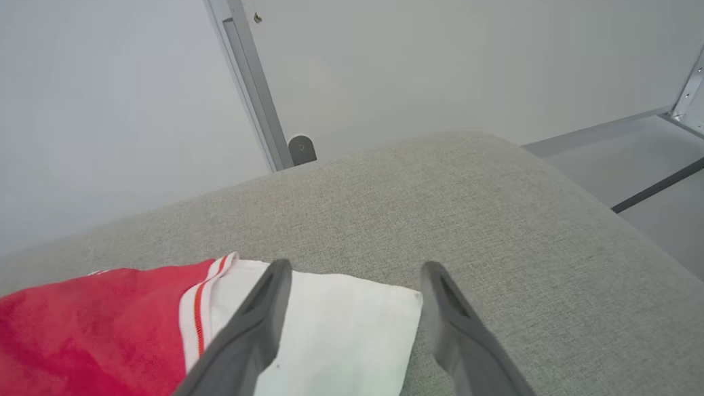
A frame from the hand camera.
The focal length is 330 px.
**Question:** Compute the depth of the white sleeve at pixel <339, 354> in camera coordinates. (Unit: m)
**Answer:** It's roughly 0.177 m from the lens.

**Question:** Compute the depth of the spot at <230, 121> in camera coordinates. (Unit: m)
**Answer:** It's roughly 0.450 m from the lens.

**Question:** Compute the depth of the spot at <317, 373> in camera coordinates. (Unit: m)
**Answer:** It's roughly 0.171 m from the lens.

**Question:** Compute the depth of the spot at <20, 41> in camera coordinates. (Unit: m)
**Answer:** It's roughly 0.327 m from the lens.

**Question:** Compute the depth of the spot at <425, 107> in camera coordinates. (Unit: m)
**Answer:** It's roughly 0.593 m from the lens.

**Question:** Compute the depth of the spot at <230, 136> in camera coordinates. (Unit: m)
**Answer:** It's roughly 0.460 m from the lens.

